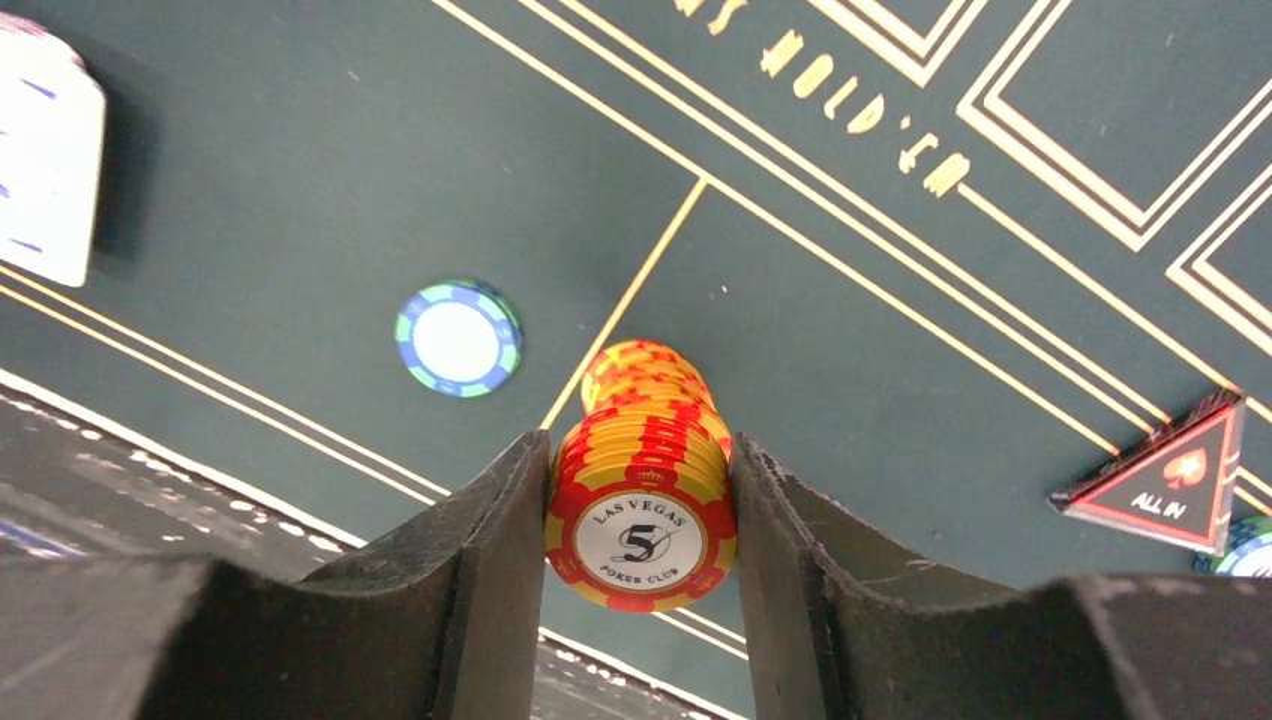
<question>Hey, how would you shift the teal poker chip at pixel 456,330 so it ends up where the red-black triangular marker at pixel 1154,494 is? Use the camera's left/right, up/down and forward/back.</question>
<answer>24.8 cm to the right, 5.8 cm down, 2.0 cm forward</answer>
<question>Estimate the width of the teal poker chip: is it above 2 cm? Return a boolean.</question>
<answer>true</answer>
